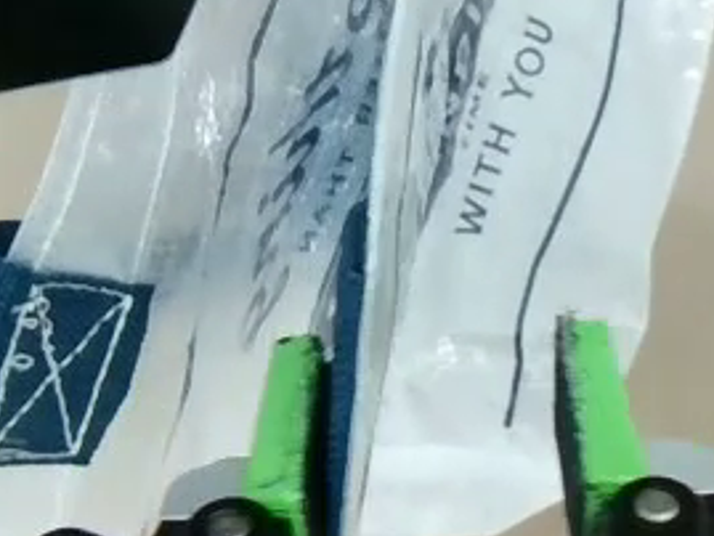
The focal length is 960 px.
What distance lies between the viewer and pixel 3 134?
1.528ft

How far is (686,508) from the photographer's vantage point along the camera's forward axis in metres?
0.10

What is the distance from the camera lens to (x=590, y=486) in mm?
112

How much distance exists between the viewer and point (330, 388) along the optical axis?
145 mm

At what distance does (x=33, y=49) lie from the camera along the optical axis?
11.1 centimetres

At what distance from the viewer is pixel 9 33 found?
0.348 ft

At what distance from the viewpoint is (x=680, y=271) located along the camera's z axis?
1.230ft
